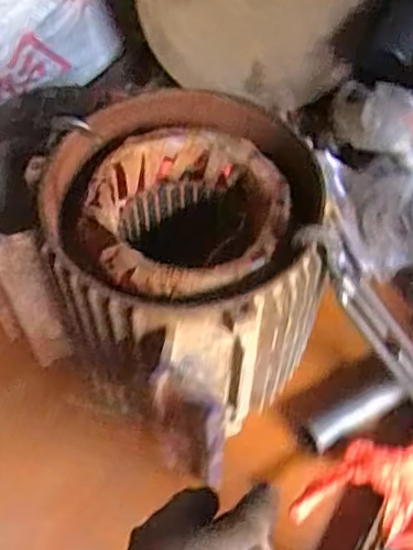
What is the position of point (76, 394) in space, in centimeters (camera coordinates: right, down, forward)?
(-13.2, 12.2, 68.1)

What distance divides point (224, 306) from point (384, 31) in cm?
47.9

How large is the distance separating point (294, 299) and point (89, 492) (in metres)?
0.29

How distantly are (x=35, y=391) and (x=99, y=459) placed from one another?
0.10 metres

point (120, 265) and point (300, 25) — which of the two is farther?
point (300, 25)

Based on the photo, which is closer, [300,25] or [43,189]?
[43,189]

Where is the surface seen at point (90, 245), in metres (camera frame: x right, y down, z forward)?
(-0.091, -0.023, 0.527)

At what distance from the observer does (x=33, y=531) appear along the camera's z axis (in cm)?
61.6

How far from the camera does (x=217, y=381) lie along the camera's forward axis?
0.55m

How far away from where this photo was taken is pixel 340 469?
0.61 meters

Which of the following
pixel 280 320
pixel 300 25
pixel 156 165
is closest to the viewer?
pixel 280 320

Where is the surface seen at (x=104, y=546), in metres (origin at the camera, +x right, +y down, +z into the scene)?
(-0.091, 0.243, 0.601)

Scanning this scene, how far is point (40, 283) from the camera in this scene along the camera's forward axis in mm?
571

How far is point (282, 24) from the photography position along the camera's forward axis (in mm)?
813

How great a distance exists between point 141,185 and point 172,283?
0.14m

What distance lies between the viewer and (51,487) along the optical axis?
638 mm

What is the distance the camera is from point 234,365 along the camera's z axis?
541mm

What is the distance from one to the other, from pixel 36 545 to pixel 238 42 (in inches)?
25.04

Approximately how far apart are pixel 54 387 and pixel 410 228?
41.8cm

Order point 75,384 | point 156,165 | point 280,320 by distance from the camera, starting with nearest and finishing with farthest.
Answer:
point 280,320
point 156,165
point 75,384

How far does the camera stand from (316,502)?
1.900 ft

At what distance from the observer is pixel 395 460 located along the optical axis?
1.951 feet

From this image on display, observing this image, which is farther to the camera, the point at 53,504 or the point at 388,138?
the point at 388,138
